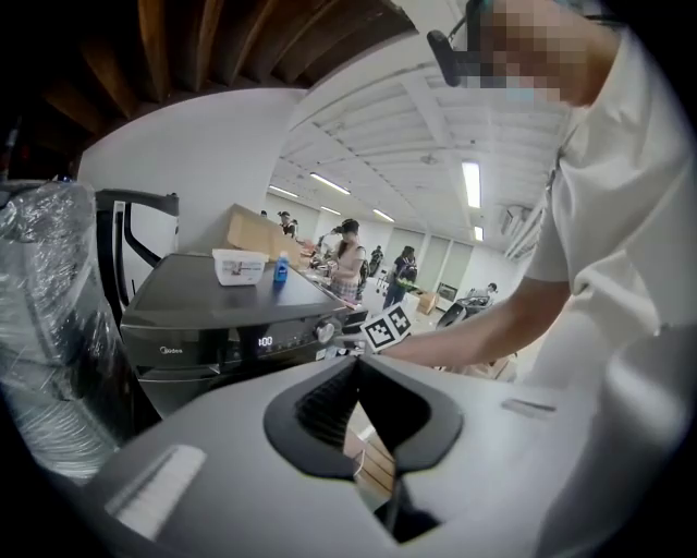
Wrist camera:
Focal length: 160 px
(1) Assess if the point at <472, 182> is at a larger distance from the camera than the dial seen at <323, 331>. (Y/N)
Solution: Y
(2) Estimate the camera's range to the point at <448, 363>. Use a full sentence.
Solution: The camera sees the point at <448, 363> at a depth of 29.2 cm.
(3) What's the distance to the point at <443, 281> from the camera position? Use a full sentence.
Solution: In this image, the depth of the point at <443, 281> is roughly 424.1 cm.
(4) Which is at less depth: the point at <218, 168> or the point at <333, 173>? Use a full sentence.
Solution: Comparing how far the point at <218, 168> and the point at <333, 173> are from the camera, the nearer is the point at <218, 168>.
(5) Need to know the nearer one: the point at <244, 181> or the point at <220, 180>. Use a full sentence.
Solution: From the camera's viewpoint, the closer of the point at <244, 181> and the point at <220, 180> is the point at <220, 180>.
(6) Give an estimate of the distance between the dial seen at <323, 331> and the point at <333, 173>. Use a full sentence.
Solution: The Euclidean distance from the dial seen at <323, 331> to the point at <333, 173> measures 420.0 cm.
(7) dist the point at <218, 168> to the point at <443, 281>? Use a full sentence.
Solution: As the crow flies, the point at <218, 168> to the point at <443, 281> is 503.8 cm.
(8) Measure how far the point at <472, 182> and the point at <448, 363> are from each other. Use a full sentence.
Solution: A string stretched from the point at <472, 182> to the point at <448, 363> would measure 222.1 cm.
